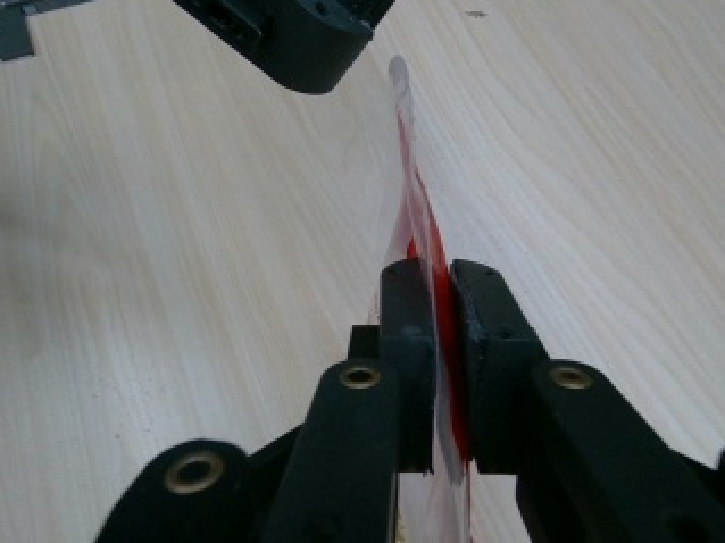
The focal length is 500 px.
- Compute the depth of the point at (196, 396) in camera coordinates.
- About 266 millimeters from the camera.
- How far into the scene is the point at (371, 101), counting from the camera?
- It's about 334 millimeters away.
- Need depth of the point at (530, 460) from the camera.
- It's about 72 millimeters away.
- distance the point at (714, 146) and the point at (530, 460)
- Around 355 millimeters.
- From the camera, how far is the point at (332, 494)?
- It's 51 millimeters away.
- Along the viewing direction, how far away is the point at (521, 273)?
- That's 291 millimeters.
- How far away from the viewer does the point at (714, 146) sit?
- I'd estimate 325 millimeters.
